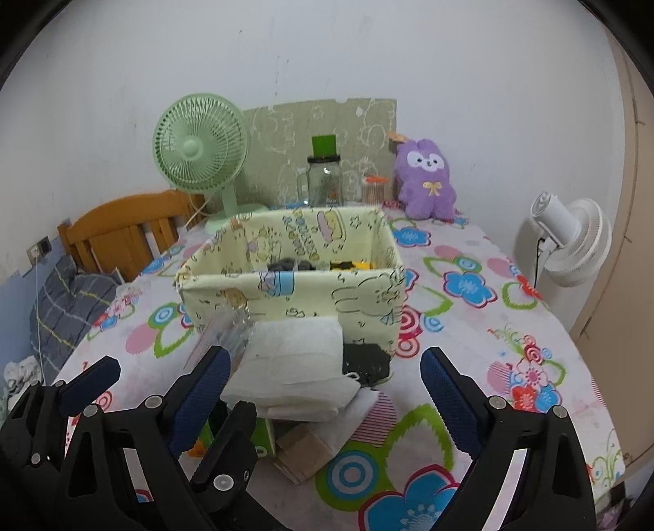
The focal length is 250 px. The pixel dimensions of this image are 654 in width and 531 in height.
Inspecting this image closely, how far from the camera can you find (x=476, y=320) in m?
0.25

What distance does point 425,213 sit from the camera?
0.50 m

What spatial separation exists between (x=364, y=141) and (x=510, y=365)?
58.4 cm

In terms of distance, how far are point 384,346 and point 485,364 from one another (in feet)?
0.36

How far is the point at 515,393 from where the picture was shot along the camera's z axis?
0.544 ft

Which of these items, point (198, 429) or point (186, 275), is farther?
point (186, 275)

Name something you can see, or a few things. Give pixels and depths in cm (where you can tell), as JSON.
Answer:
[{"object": "dark cloth", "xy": [364, 360], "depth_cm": 19.1}, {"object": "clear zip bag", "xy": [224, 331]}, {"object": "white fan", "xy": [567, 241]}, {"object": "purple plush rabbit", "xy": [427, 179], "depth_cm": 48.7}, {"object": "green desk fan", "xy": [200, 152], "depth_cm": 38.8}, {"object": "wooden headboard", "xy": [122, 228], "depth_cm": 69.6}]

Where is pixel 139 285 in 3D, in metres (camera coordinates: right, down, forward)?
(-0.350, 0.010, 0.381)

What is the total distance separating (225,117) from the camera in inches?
14.48

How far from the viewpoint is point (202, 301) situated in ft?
0.65

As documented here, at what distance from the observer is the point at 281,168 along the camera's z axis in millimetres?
620

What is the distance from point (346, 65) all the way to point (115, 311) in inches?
28.51

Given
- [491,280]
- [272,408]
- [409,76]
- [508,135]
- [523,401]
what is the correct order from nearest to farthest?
[272,408]
[523,401]
[491,280]
[409,76]
[508,135]

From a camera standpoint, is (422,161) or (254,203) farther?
(254,203)

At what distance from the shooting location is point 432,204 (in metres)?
0.49

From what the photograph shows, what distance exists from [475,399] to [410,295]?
24.3cm

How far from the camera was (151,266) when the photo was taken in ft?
1.43

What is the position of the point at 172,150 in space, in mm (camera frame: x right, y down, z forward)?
(-303, -258, 384)
